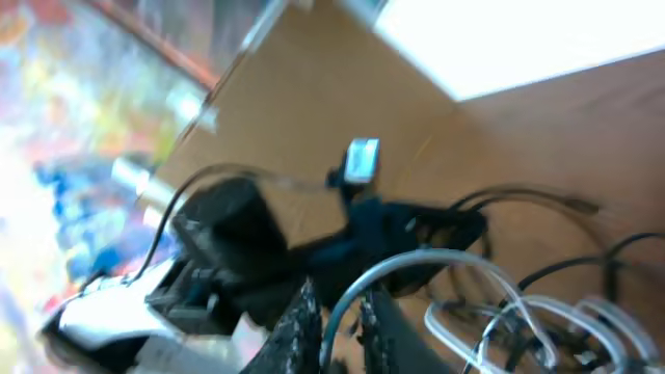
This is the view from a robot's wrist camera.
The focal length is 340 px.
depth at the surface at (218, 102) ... 37.2 in
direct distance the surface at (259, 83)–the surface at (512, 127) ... 25.9 in
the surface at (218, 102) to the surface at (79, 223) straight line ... 20.1 in
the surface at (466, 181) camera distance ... 28.5 in
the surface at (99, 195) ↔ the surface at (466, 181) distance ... 37.5 in
